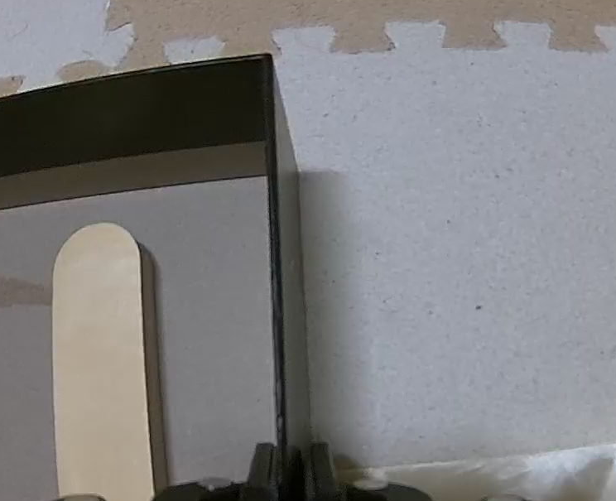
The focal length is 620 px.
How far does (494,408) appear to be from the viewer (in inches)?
7.44

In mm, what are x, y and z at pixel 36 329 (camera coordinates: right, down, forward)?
(-100, 28, 211)

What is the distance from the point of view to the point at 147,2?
0.267 metres

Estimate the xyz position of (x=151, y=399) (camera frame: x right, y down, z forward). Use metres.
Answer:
(-0.050, 0.047, 0.187)

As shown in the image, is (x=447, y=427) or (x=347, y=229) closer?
(x=447, y=427)

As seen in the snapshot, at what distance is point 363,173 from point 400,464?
10.3 cm

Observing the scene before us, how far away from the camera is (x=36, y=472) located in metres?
0.192

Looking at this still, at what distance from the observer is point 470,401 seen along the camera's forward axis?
191 mm

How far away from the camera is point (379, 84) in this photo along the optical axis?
23.7cm

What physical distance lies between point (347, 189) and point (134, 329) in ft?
0.293

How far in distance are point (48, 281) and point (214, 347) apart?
71 mm

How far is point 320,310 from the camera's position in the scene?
206 millimetres

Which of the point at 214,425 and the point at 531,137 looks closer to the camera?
the point at 214,425

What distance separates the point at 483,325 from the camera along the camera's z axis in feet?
0.654

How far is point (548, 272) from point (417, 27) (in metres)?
0.116

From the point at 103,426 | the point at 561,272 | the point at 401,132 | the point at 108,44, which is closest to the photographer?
the point at 103,426

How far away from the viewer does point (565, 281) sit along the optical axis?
20.2 centimetres
